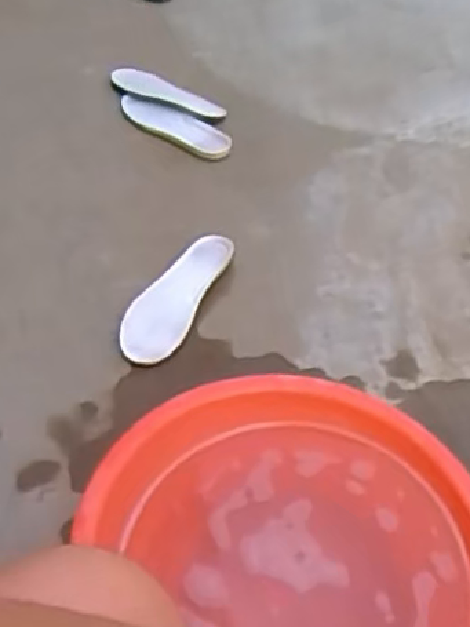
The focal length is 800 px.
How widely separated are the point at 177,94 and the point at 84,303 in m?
0.469

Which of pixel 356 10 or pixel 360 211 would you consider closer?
pixel 360 211

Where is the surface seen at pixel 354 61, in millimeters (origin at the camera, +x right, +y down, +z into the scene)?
(199, -420, 1336)

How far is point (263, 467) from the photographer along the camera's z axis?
30.48 inches

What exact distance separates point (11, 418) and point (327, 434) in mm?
363

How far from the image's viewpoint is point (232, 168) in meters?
1.222

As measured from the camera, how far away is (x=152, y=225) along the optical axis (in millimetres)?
1190

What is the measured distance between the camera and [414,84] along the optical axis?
1.388m

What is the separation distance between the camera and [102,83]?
1362 mm

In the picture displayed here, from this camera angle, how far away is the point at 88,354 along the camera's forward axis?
965 millimetres

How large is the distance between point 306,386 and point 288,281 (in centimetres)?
29.2

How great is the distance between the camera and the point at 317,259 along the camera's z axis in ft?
3.588

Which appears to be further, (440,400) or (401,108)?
(401,108)

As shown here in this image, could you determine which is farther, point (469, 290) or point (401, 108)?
point (401, 108)

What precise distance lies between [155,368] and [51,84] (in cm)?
72.7

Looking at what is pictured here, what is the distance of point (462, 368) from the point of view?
96.2cm

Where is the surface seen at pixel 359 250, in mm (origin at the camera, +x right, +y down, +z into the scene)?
(169, -87, 1104)

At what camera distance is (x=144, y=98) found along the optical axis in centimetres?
131.8

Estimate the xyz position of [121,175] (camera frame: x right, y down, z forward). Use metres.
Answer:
(-0.180, -0.219, 1.257)

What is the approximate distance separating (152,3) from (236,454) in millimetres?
1172

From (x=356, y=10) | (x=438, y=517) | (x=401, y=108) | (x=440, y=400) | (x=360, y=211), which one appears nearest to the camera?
(x=438, y=517)

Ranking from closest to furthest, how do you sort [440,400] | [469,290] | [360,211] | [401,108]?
[440,400] < [469,290] < [360,211] < [401,108]

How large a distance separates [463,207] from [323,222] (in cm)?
20.1
